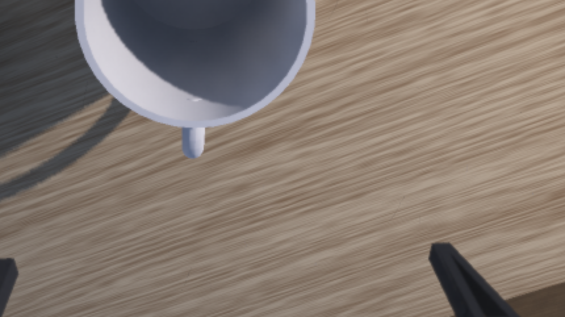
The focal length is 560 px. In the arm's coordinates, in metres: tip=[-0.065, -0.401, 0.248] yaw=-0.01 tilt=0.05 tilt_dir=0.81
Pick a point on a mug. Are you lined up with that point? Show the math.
Mug: at (195, 4)
Spot straight below the gripper: (202, 12)
Gap right in the image ≈ -0.004 m
Gap up in the image ≈ 0.004 m
Image right, in the arm's axes = (cos(yaw), sin(yaw)) = (cos(-0.01), sin(-0.01)) = (1.000, -0.010)
Image up, in the arm's axes = (-sin(yaw), cos(yaw)) = (0.010, 1.000)
Move = gap right × image right + gap up × image up = -0.004 × (1.000, -0.010) + 0.004 × (0.010, 1.000) = (-0.004, 0.004) m
Goal = tip + move = (-0.065, -0.401) + (-0.004, 0.004) = (-0.069, -0.397) m
Distance to move = √((-0.004)² + 0.004²) = 0.006 m
Lined up (within 0.02 m)? 0.006 < 0.02, so yes
